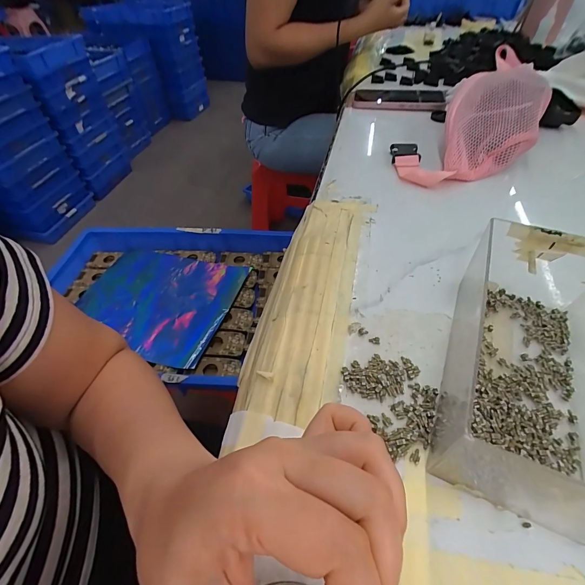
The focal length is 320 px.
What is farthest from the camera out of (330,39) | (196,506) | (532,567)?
(330,39)

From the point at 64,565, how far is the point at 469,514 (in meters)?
0.286

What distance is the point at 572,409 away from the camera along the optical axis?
21.3 cm

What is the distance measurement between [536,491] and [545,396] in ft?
0.212

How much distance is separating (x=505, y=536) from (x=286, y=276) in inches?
9.28

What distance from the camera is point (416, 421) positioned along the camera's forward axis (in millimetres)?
211

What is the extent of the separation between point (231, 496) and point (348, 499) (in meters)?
0.042

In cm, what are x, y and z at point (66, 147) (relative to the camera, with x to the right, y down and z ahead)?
(-103.7, -66.5, 145.8)

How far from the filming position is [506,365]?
0.235 metres

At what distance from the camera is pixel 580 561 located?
0.165 m

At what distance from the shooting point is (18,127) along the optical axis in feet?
4.312

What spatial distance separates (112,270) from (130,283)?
0.068 meters

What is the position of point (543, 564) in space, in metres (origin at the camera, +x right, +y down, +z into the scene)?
(0.130, 0.141, 0.166)

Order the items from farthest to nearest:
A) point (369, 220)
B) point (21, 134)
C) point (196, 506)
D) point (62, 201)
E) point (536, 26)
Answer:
point (62, 201) > point (21, 134) > point (536, 26) > point (369, 220) > point (196, 506)

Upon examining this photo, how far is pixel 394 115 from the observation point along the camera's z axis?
55.6cm

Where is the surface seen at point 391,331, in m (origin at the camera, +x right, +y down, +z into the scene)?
(0.082, 0.032, 0.264)

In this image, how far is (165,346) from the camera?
58.6 centimetres

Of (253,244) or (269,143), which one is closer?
(253,244)

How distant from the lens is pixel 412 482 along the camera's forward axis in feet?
0.628

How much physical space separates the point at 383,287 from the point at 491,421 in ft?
0.438

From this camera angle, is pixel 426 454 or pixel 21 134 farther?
pixel 21 134

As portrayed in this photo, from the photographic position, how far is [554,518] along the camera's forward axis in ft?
0.577

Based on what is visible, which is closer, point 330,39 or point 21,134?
point 330,39
